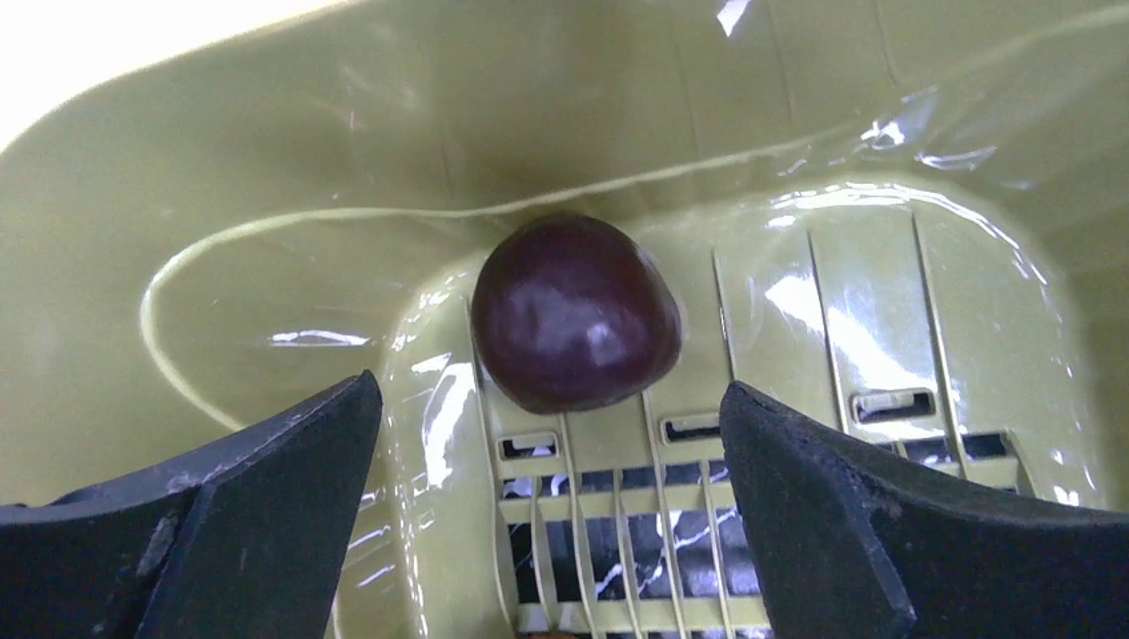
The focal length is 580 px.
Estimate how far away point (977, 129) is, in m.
0.143
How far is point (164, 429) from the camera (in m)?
0.150
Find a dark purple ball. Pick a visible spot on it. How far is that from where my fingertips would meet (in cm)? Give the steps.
Where the fingertips would meet: at (546, 397), depth ≈ 14.9 cm
Dark purple ball: at (574, 309), depth ≈ 15.7 cm
Ahead = object depth - fingertip depth = 15.7 - 14.9 = 0.8 cm
Right of the fingertips ≈ 0.7 cm
Down from the fingertips ≈ -2.3 cm
Total distance = sqrt(ahead^2 + right^2 + down^2) = sqrt(0.8^2 + 0.7^2 + (-2.3)^2) = 2.5 cm
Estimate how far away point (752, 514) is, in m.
0.124
